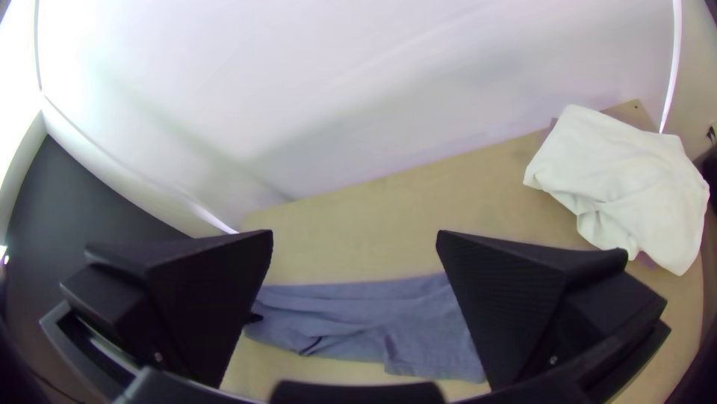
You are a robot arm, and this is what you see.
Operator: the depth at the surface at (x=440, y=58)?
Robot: Approx. 410 millimeters
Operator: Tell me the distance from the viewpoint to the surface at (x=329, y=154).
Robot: Approx. 669 millimeters
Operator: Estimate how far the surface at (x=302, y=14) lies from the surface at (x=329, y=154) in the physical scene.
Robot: Approx. 375 millimeters
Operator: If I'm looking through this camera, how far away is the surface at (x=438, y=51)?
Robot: Approx. 399 millimeters
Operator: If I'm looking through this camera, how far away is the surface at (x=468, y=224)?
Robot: Approx. 394 millimeters
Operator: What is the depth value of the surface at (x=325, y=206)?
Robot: Approx. 641 millimeters
